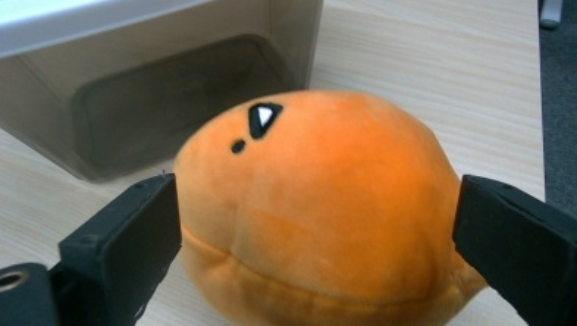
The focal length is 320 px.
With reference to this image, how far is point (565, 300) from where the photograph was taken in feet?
0.20

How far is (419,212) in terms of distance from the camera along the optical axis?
105mm

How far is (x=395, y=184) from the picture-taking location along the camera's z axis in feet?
0.34

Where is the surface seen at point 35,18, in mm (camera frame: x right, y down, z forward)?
(-97, -55, 121)

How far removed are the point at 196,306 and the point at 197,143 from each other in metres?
0.11

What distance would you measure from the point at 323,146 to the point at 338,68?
0.21 m

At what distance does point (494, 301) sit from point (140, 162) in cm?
25.4

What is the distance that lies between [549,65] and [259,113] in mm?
1538

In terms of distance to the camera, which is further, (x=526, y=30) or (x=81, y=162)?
(x=526, y=30)

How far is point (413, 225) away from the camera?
0.339ft

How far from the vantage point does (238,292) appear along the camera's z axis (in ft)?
0.36

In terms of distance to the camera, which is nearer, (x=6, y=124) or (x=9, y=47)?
(x=9, y=47)

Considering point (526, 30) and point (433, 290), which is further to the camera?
point (526, 30)

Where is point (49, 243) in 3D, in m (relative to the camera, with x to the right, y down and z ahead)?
(-0.160, 0.054, 0.211)

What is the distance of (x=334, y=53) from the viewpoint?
1.029ft

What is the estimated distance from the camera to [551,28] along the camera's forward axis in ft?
4.42

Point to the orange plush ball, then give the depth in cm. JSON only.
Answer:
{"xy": [322, 216], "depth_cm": 10.2}

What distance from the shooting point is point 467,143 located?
0.813 ft
